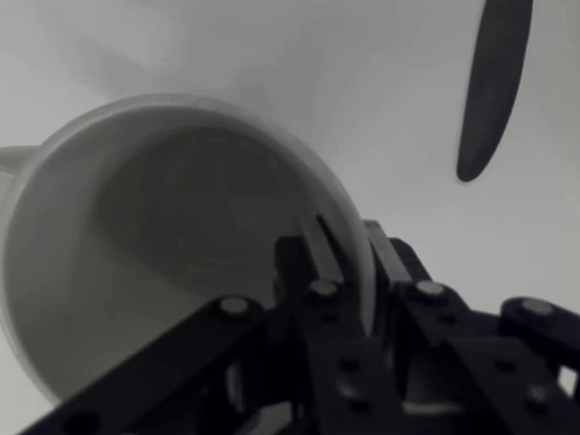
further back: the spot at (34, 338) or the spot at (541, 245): The spot at (541, 245)
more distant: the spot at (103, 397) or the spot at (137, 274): The spot at (137, 274)
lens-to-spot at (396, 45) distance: 24cm
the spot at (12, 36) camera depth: 25cm
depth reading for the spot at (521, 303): 13cm
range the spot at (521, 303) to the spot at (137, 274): 14cm
